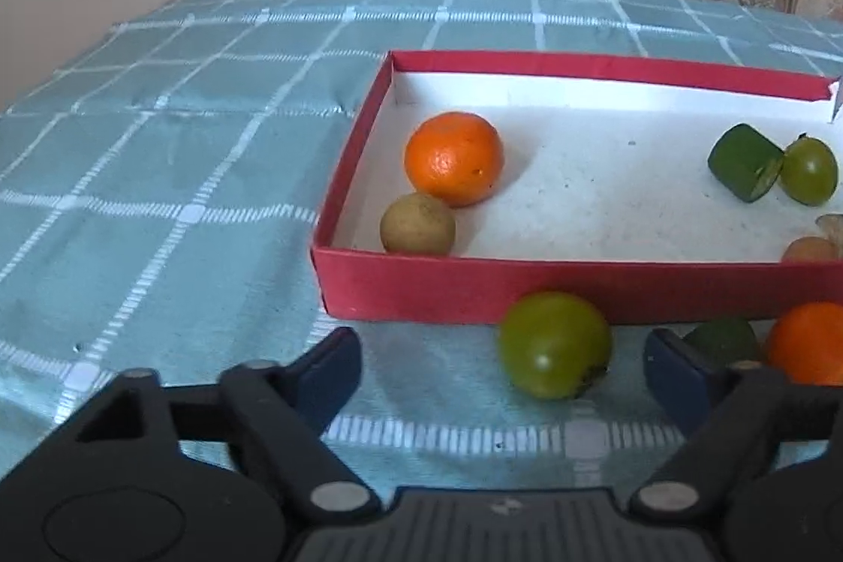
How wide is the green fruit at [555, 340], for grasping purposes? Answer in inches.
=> ~1.3 inches.
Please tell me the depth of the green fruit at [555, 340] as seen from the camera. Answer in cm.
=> ~15.8 centimetres.
